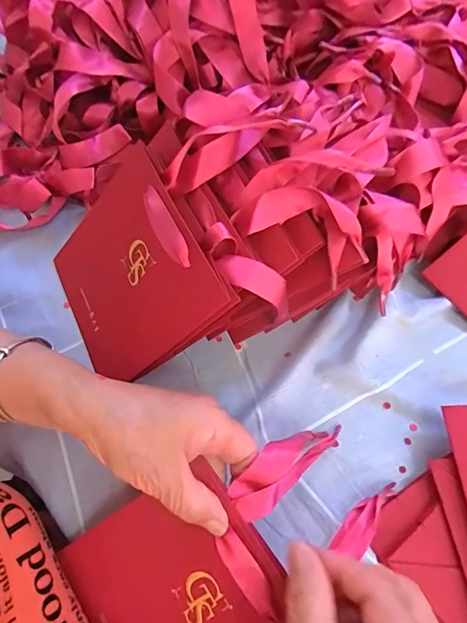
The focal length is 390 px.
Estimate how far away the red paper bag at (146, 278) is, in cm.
29.9
